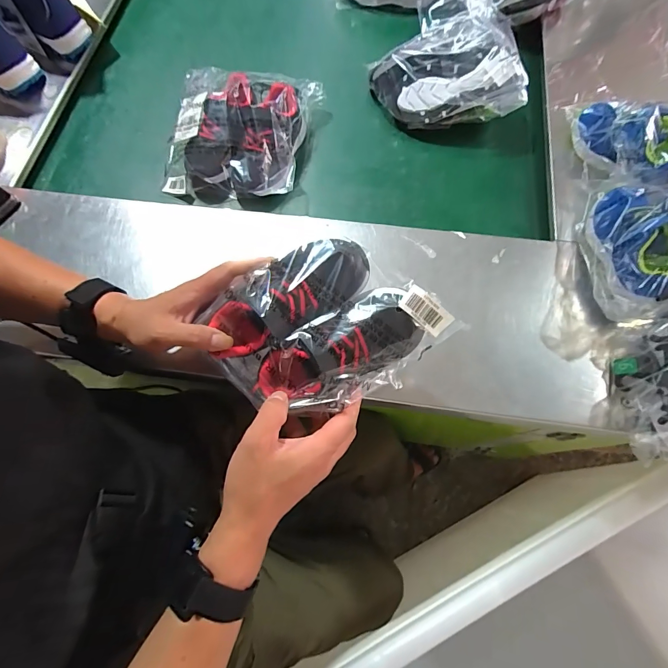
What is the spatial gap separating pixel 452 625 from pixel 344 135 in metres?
0.698

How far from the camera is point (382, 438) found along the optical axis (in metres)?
0.618

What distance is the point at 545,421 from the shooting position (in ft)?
1.400

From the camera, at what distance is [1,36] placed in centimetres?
56.1

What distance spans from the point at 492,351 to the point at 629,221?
225mm

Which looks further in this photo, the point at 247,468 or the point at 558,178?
the point at 558,178

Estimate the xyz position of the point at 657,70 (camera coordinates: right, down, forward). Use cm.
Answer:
(53.9, -43.9, 63.0)

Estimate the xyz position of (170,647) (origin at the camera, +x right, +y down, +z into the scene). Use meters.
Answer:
(-0.120, 0.230, 0.277)

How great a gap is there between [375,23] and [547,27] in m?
0.314

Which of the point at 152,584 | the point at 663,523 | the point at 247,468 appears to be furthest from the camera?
the point at 663,523

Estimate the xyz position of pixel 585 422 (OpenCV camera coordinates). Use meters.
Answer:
(0.280, 0.099, 0.422)

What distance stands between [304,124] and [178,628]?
65.0cm

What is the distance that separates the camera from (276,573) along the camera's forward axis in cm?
53.1

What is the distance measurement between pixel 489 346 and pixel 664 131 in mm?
355

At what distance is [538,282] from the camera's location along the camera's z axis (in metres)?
0.490

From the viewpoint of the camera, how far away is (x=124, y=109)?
2.137 feet

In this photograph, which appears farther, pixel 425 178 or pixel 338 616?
pixel 425 178

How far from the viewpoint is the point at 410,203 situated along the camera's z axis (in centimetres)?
57.1

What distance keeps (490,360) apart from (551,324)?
0.092 meters

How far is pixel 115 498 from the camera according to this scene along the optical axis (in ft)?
1.133

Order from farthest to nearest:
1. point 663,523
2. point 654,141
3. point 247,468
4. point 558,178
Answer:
1. point 663,523
2. point 558,178
3. point 654,141
4. point 247,468

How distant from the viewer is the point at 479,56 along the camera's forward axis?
560 mm

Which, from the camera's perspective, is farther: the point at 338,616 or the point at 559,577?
the point at 559,577
